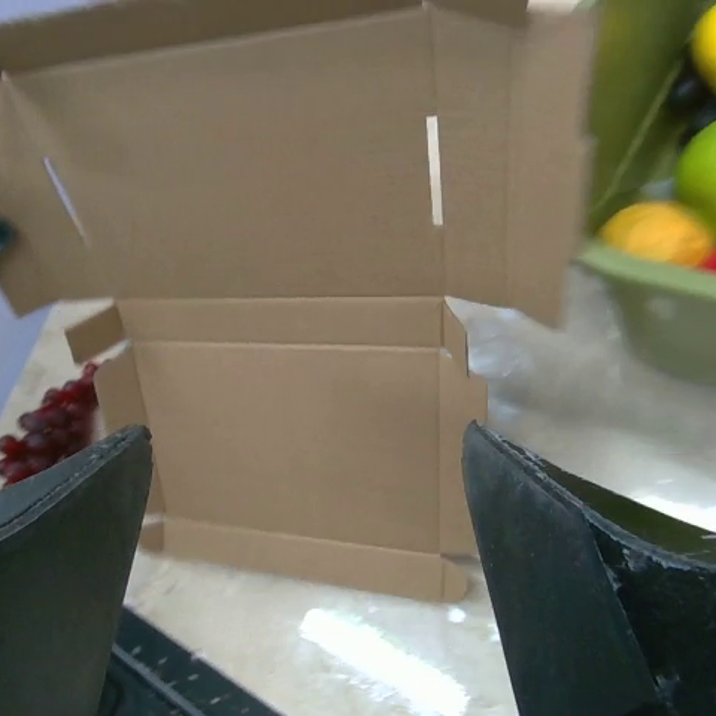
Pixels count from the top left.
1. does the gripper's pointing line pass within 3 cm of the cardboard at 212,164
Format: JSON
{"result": false}
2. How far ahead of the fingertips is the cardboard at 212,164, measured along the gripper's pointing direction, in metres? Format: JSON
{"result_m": 0.168}
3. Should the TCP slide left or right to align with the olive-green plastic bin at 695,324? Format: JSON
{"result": "right"}
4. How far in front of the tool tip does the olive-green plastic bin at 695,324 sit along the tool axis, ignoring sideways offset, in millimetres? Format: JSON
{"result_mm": 81}
